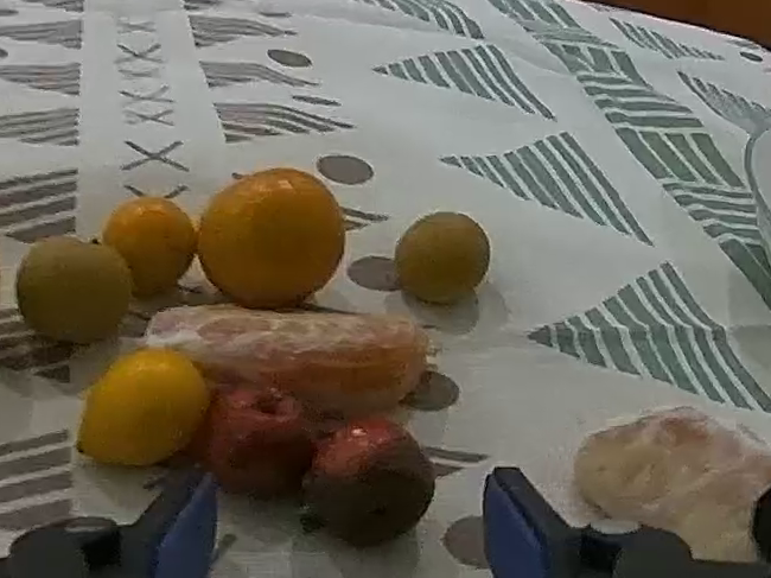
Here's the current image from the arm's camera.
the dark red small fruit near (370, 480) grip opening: 2.6 cm.
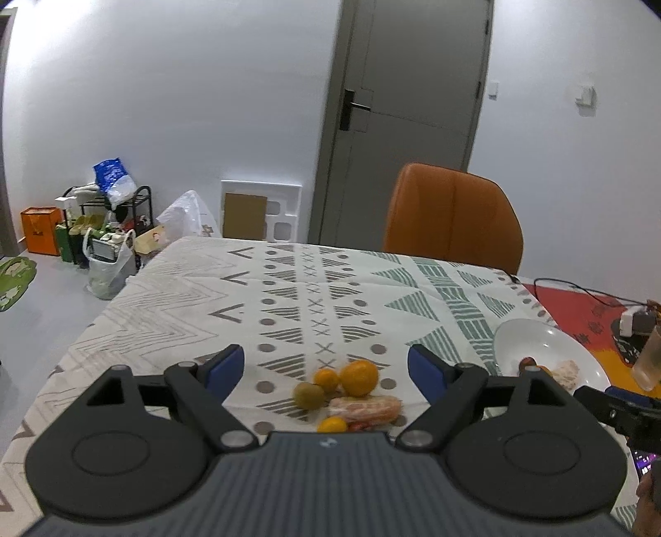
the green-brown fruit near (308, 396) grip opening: 2.8 cm.
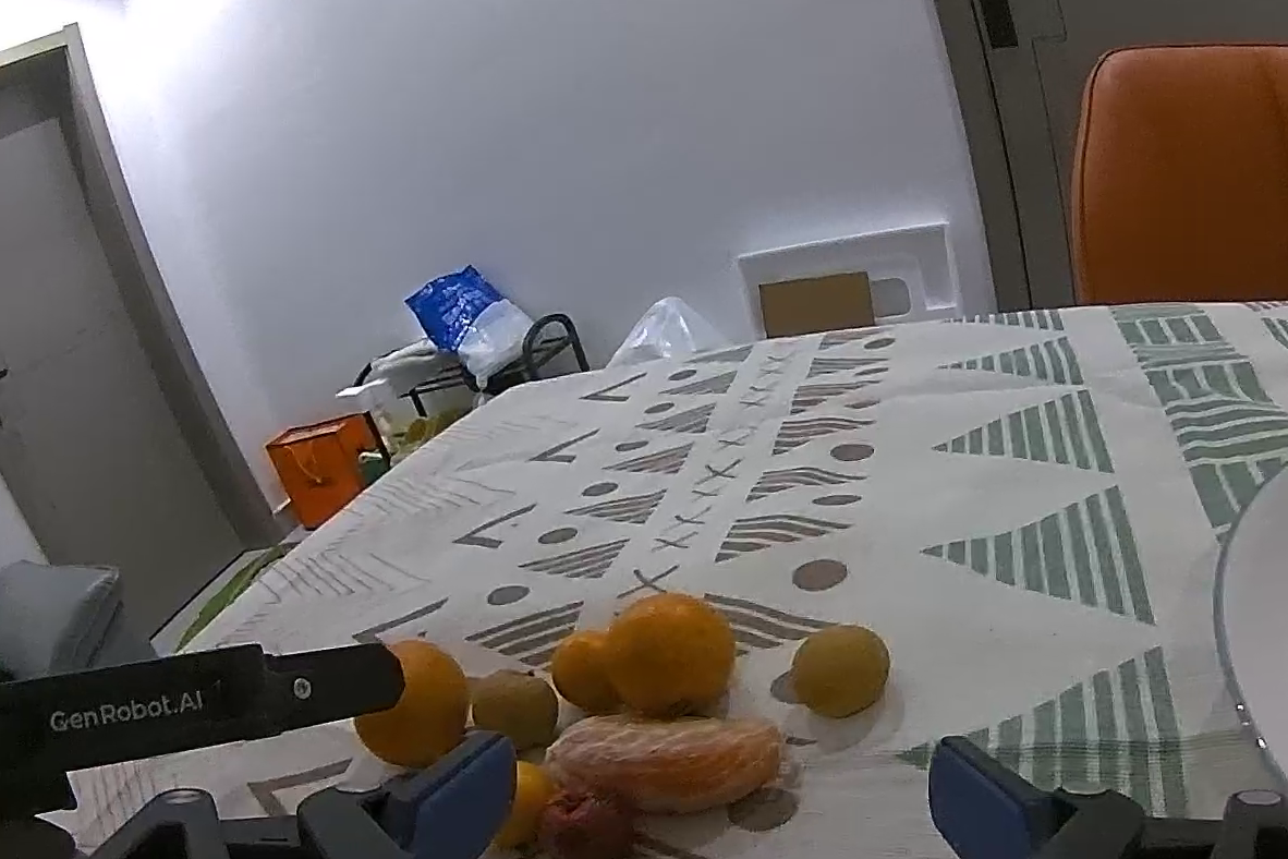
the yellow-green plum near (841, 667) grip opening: 2.6 cm.
